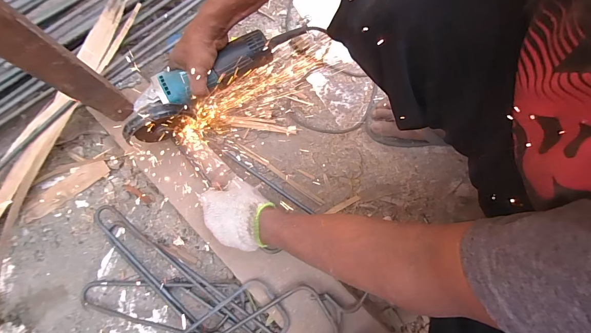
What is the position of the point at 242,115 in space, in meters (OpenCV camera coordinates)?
(-0.109, -0.105, 0.597)

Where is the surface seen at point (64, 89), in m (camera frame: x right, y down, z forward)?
(-0.329, -0.109, 0.413)

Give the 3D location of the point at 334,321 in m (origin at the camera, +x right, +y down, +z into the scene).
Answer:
(0.060, 0.236, 0.441)

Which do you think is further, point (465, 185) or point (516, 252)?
point (465, 185)

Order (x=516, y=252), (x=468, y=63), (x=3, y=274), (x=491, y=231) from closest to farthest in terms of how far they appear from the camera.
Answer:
(x=516, y=252) → (x=491, y=231) → (x=468, y=63) → (x=3, y=274)

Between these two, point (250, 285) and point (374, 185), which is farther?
point (374, 185)

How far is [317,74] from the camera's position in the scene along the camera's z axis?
2.023 feet

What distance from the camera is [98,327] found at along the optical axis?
51.5 cm

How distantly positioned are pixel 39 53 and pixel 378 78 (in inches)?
15.90

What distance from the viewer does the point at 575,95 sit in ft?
0.620

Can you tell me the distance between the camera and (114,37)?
545 mm

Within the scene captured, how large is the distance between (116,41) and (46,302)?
19.31 inches

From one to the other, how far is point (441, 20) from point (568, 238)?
17.5cm

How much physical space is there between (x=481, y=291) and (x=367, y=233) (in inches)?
4.88

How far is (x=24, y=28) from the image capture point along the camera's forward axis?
0.326m

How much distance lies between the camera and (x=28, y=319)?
1.695 feet

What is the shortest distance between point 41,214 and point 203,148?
352 mm

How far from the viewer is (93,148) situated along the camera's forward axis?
586 millimetres

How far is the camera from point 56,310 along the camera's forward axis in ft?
1.697

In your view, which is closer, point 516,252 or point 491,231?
point 516,252

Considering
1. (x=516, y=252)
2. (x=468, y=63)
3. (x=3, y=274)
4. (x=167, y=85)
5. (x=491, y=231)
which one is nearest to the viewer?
(x=516, y=252)

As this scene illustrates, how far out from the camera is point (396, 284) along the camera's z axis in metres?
0.268

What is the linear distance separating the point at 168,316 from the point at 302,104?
478mm
